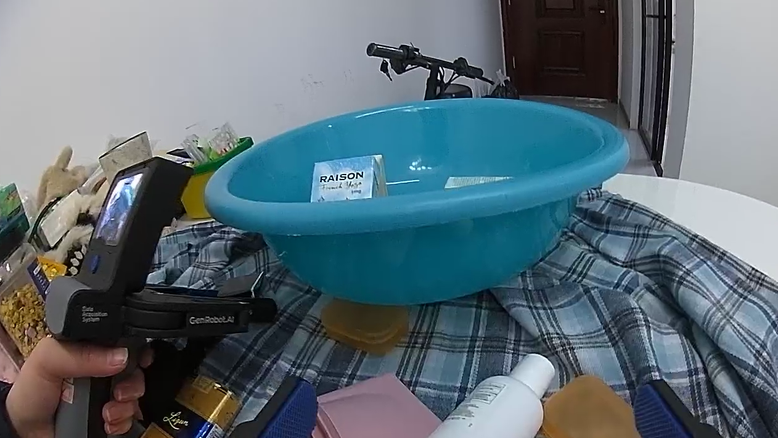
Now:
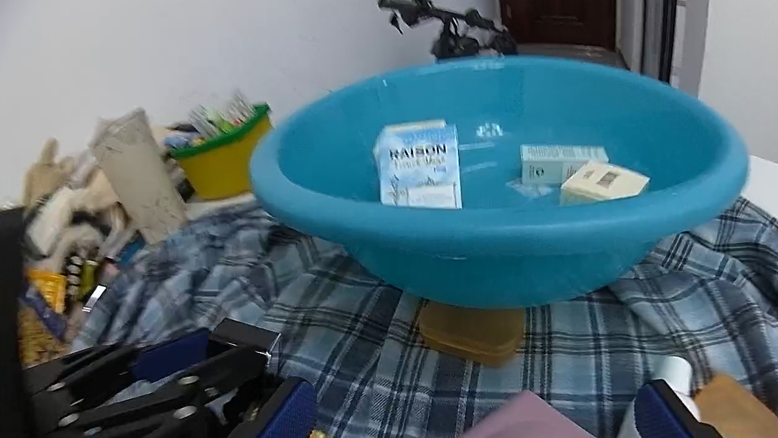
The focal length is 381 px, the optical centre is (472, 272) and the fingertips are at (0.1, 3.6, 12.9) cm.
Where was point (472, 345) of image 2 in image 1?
[359, 334]
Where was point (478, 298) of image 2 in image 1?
[369, 290]
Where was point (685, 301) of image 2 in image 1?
[569, 309]
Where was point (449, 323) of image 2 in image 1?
[351, 319]
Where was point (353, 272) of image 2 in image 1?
[289, 277]
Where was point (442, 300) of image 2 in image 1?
[345, 295]
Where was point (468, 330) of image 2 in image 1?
[362, 324]
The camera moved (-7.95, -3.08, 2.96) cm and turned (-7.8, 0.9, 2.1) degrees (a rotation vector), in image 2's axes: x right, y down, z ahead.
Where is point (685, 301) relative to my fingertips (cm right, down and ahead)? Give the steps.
Same point in image 1: (569, 309)
Lens distortion: too large to triangulate
Depth ≈ 22.3 cm
Right of the camera ≈ 14.2 cm
Down from the camera ≈ 1.9 cm
Offset = (right, down, depth) - fingertips = (14.2, 1.9, 22.3) - (0.1, 3.6, 12.9) = (14.1, -1.7, 9.4) cm
Between the fingers? no
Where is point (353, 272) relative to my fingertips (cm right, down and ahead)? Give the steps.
Same point in image 1: (289, 277)
Lens distortion: too large to triangulate
Depth ≈ 27.0 cm
Right of the camera ≈ -8.7 cm
Down from the camera ≈ 0.0 cm
Offset = (right, down, depth) - fingertips = (-8.7, 0.0, 27.0) - (0.1, 3.6, 12.9) = (-8.8, -3.6, 14.1) cm
Between the fingers? no
